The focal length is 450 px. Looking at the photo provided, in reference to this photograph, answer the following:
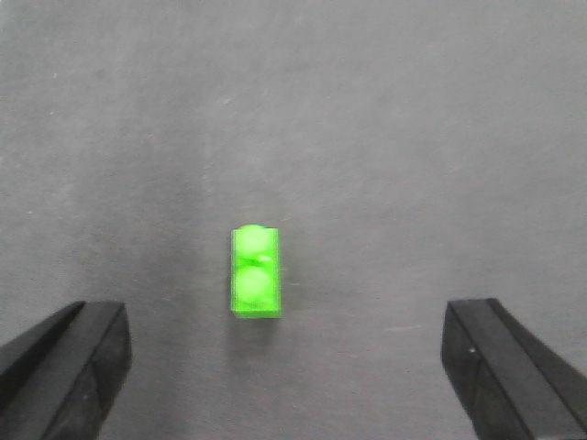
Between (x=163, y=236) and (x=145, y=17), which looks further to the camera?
(x=145, y=17)

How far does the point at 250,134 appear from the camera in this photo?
424 mm

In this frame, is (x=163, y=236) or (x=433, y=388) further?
(x=163, y=236)

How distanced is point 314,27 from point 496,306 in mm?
423

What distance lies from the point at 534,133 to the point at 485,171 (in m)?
0.064

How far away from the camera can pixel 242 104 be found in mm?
439

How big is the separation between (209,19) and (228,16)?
0.068 ft

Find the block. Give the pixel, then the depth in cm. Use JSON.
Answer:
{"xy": [257, 273], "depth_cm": 32.1}

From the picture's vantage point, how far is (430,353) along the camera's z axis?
0.342 m

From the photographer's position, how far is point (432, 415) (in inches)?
12.78

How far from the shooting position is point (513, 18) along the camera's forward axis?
474 mm

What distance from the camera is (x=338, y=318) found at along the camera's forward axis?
1.159ft

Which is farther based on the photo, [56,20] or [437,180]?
[56,20]

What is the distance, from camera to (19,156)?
1.395ft

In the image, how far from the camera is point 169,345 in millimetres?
351

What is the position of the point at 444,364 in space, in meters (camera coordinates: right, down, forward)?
(0.043, 0.044, 0.121)

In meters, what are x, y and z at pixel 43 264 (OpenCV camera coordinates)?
(-0.200, 0.054, 0.382)

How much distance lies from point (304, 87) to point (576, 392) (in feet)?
1.293
